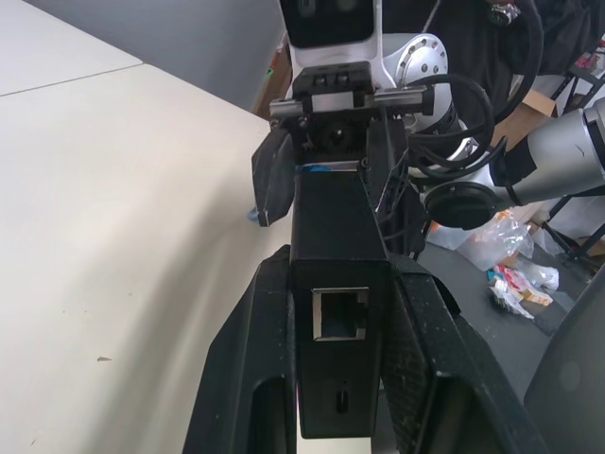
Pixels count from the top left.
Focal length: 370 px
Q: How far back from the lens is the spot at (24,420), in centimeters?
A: Approximately 15.5 centimeters.
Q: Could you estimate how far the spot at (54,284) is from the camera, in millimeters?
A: Looks like 208 millimeters.
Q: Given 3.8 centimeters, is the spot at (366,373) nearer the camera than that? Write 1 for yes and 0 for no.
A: 0
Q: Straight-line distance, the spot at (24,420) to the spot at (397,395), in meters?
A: 0.167 meters
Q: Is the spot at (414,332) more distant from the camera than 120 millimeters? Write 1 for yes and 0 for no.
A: 0
